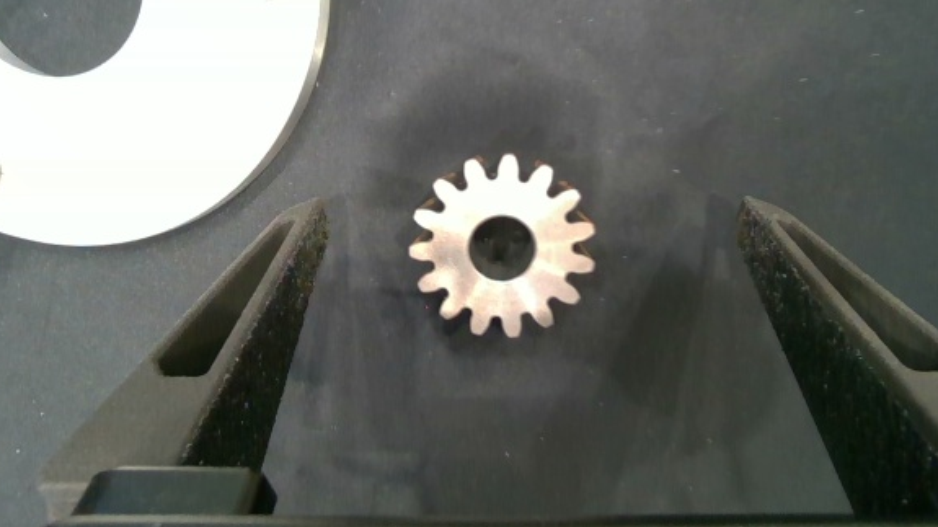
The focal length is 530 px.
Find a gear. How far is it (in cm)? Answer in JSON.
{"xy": [501, 198], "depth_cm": 11.9}
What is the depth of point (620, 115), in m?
0.139
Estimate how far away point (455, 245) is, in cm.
12.1
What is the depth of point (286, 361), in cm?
10.1
